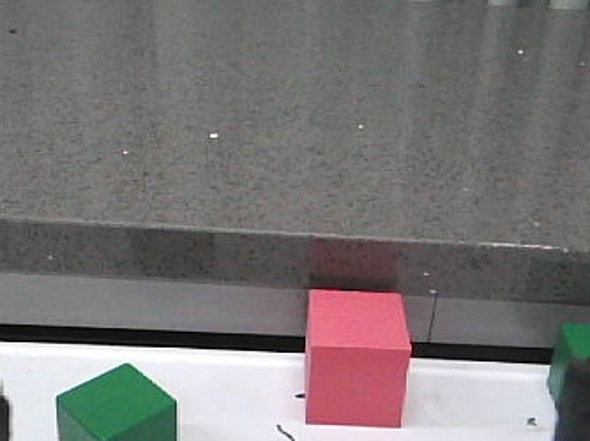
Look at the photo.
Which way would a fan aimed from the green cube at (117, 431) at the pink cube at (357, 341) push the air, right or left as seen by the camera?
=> Right.
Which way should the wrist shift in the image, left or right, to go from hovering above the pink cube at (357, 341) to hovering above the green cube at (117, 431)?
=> Left.
